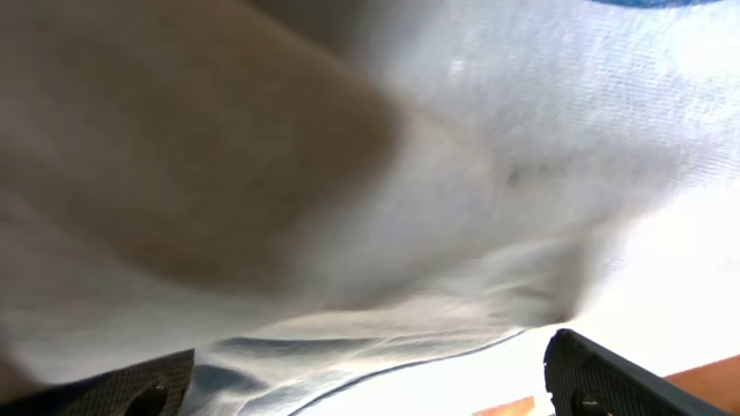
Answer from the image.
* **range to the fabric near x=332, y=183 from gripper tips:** 4.5 centimetres
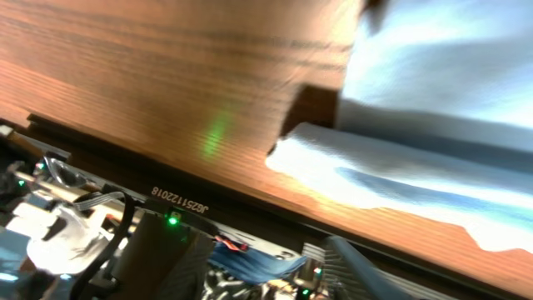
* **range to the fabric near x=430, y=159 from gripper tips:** 6.1 centimetres
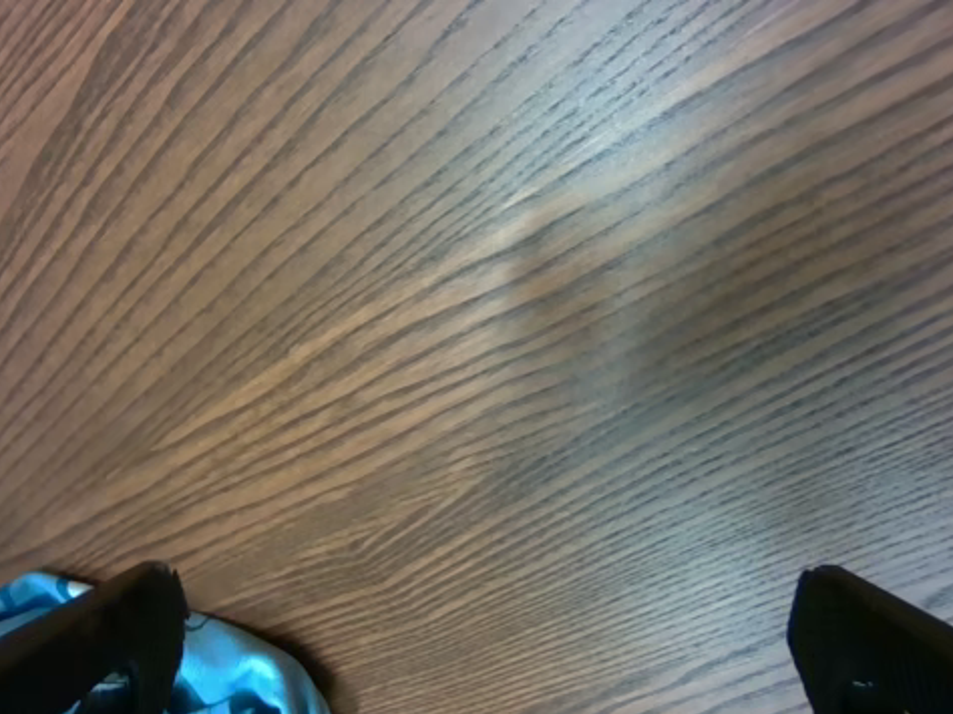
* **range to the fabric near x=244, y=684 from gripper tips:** 23.4 centimetres
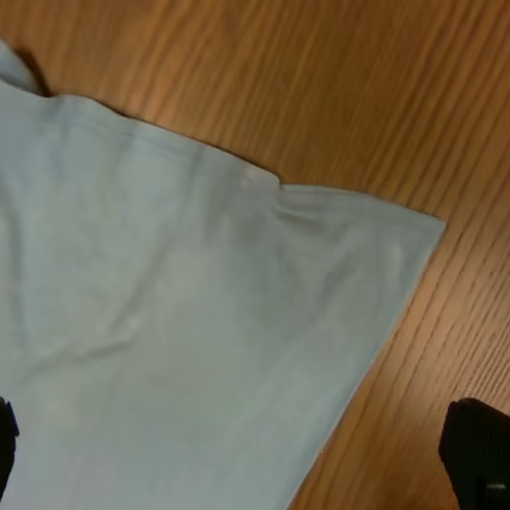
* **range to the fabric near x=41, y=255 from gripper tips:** 23.7 centimetres
